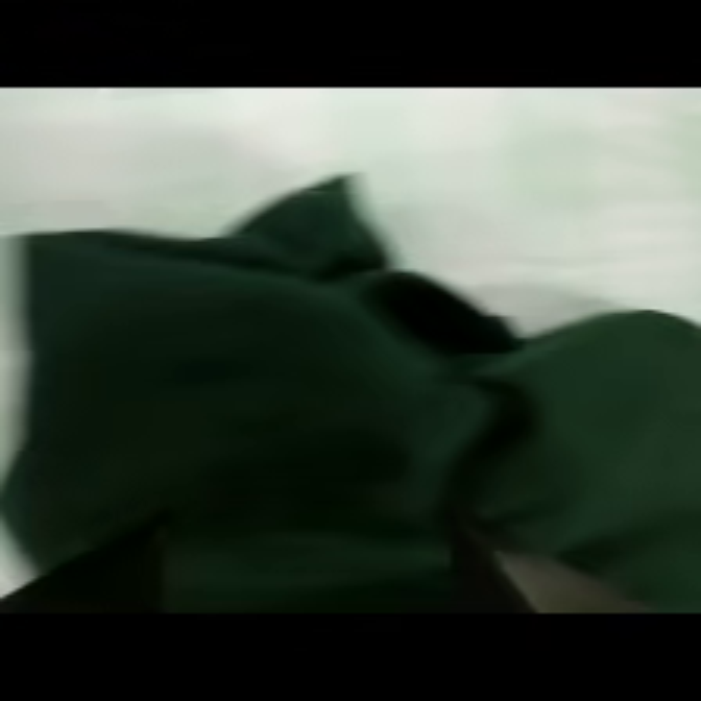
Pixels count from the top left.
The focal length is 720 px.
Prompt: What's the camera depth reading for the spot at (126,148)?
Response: 305 millimeters.

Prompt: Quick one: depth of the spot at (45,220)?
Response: 296 millimeters.

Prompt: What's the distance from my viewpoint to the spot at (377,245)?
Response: 306 millimeters.

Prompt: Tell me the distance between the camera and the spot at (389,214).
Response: 313 millimeters.

